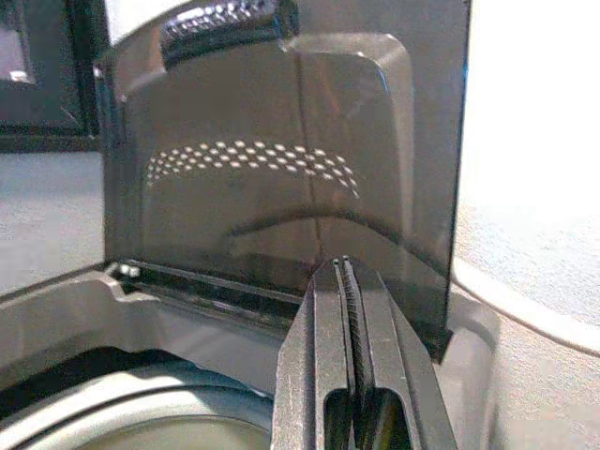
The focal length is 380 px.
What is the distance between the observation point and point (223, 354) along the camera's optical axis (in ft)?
1.334

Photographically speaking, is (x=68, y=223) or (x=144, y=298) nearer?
(x=144, y=298)

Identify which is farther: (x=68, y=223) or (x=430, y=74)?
(x=68, y=223)

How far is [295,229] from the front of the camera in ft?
1.192

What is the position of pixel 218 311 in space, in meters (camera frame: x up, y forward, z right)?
(-0.097, 0.405, -0.087)

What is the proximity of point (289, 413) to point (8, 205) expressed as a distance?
641 millimetres

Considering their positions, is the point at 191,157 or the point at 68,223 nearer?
the point at 191,157

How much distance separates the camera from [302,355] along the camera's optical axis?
0.074m

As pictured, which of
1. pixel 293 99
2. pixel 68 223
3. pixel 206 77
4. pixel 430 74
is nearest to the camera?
pixel 430 74

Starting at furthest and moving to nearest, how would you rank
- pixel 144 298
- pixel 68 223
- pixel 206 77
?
pixel 68 223 → pixel 144 298 → pixel 206 77

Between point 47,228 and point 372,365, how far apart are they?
0.664 m

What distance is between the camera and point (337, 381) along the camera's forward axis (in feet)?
0.218

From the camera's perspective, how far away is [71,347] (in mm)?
450

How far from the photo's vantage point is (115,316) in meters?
0.462

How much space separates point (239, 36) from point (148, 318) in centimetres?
33.3

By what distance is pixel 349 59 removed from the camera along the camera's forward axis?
302mm

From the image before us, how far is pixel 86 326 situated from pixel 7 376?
85 mm

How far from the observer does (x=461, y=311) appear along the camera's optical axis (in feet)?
1.064

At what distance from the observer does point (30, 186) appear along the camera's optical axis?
1.860ft

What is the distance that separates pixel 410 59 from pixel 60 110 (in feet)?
2.044

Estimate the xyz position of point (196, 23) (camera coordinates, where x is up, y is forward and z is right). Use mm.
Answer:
(196, 374, -103)

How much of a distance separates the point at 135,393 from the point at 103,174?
0.283 metres

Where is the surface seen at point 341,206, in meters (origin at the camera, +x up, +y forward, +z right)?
(0.012, 0.331, 0.036)
